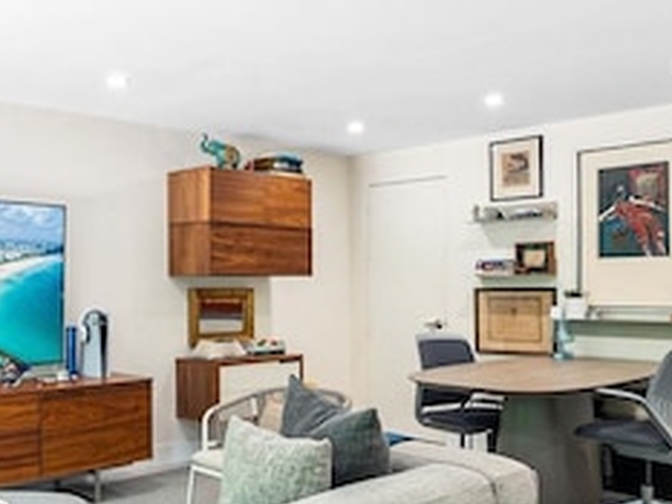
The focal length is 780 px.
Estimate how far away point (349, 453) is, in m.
2.156
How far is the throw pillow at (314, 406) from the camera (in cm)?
253.5
